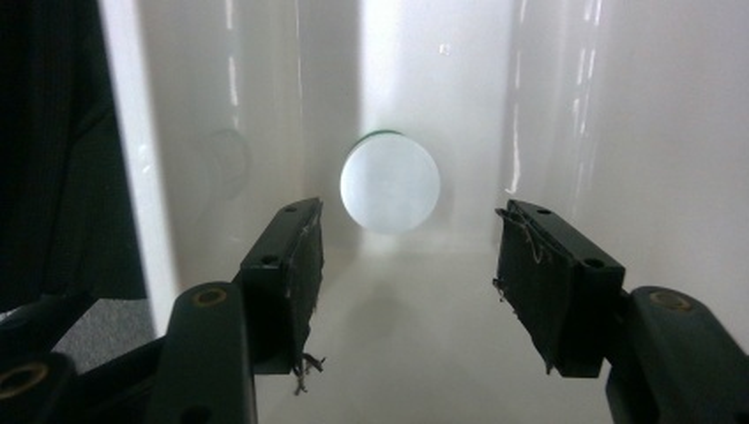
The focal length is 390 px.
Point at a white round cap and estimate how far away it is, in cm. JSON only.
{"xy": [391, 181], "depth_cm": 15.0}
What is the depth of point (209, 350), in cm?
6.0
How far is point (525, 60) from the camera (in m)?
0.194
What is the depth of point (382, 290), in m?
0.225
